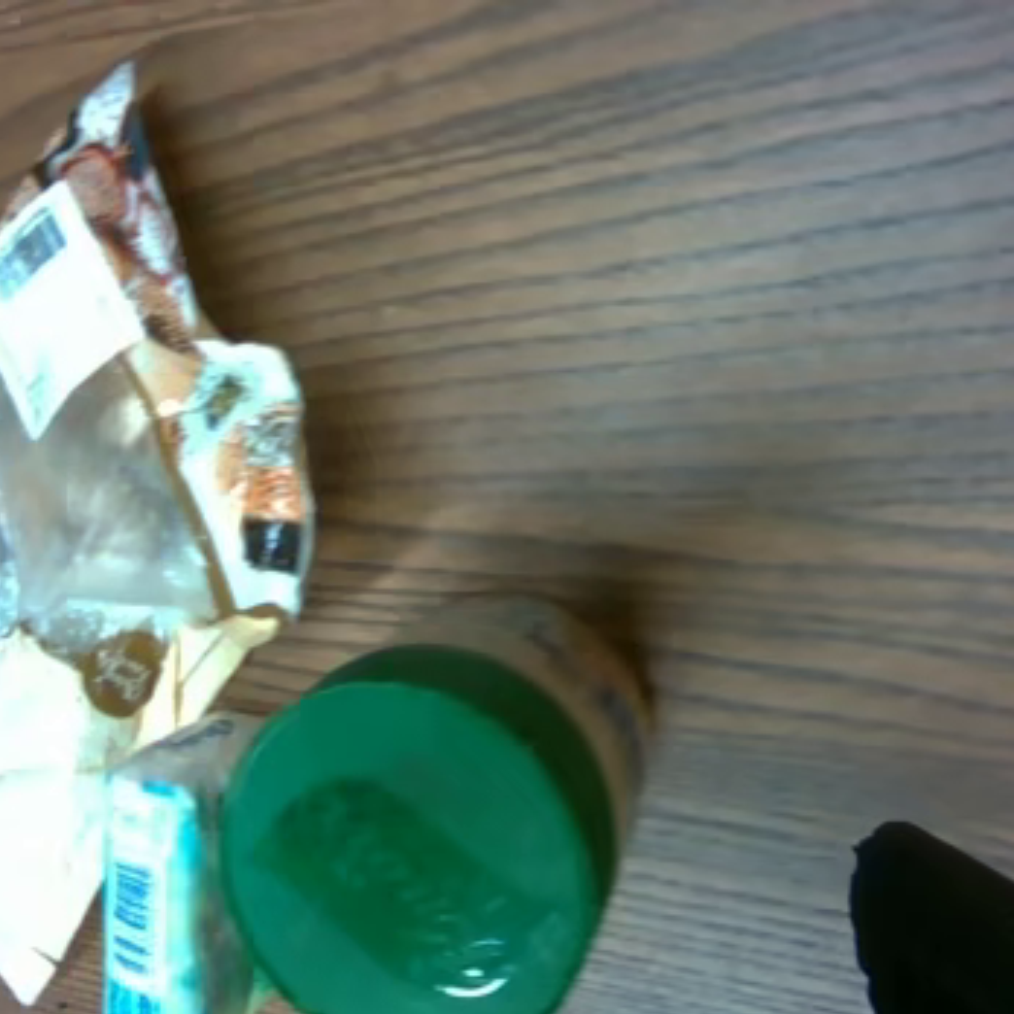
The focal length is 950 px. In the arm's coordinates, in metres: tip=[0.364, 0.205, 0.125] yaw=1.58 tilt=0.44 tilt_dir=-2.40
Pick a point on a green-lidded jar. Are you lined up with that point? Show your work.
Green-lidded jar: at (429, 796)
Spot straight below the gripper: (556, 682)
Error right in the picture ≈ -0.016 m
Error up in the picture ≈ -0.015 m
Picture right, in the arm's axes = (cos(yaw), sin(yaw)) = (cos(1.58), sin(1.58)) = (-0.009, 1.000)
Picture up, in the arm's axes = (-sin(yaw), cos(yaw)) = (-1.000, -0.009)
Move = error right * picture right + error up * picture up = -0.016 * (-0.009, 1.000) + (-0.015) * (-1.000, -0.009) = (0.015, -0.016) m
Target = tip + move = (0.364, 0.205) + (0.015, -0.016) = (0.379, 0.189) m
Length of the move = sqrt(0.015^2 + (-0.016)^2) = 0.022 m
Lined up (within 0.02 m)? 0.022 >= 0.02, so no
